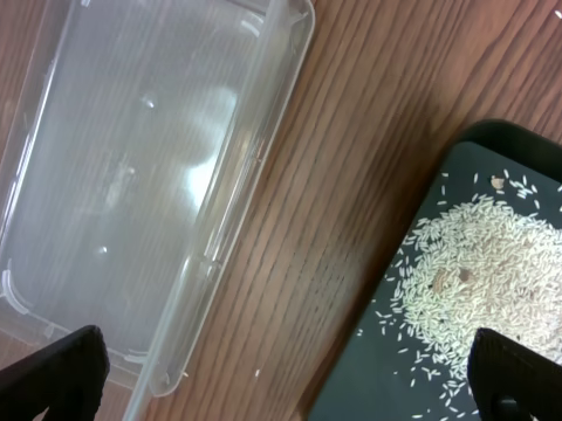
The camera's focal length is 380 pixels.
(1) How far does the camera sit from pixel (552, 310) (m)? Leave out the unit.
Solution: 0.260
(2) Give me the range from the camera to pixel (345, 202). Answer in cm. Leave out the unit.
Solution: 27.3
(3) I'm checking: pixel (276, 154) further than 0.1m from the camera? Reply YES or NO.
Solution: YES
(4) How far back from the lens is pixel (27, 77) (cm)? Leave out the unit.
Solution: 28.9
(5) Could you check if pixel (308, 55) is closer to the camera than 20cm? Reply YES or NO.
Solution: NO
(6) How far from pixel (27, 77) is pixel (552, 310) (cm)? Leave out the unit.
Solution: 42.0
